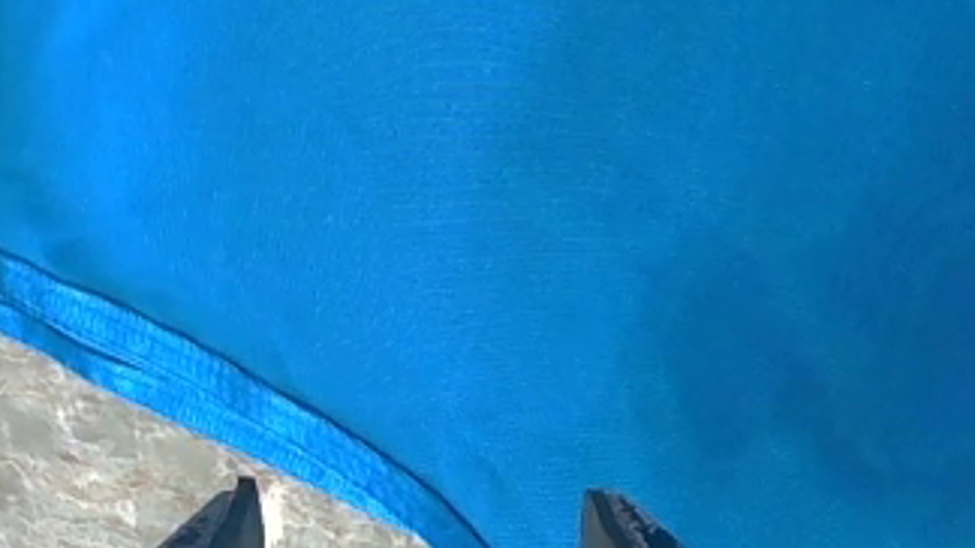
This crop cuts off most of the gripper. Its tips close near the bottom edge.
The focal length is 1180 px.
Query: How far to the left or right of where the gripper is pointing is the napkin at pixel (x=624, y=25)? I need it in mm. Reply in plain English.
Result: It's 31 mm right.
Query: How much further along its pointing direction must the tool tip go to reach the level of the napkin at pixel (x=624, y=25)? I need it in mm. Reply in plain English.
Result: Close to 75 mm.
